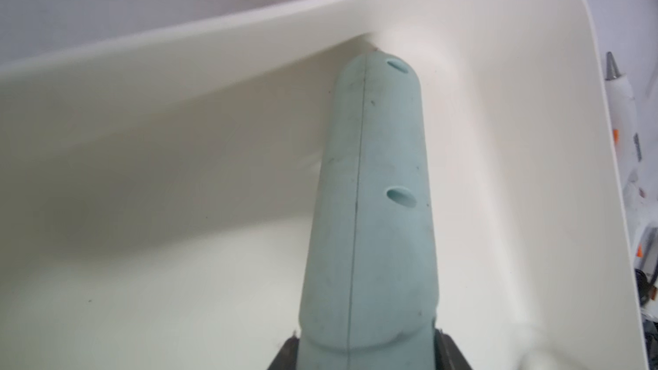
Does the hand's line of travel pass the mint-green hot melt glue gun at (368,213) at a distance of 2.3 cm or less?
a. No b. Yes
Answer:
a
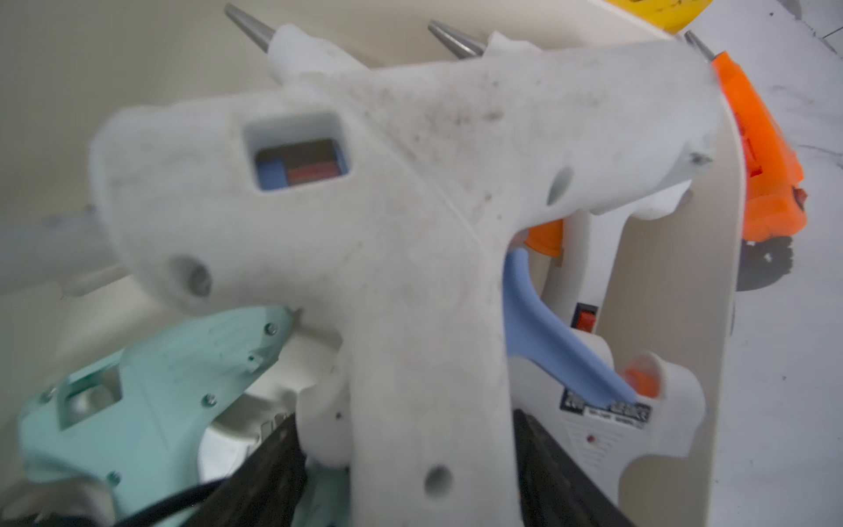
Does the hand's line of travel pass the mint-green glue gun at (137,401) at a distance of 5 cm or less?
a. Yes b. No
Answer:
b
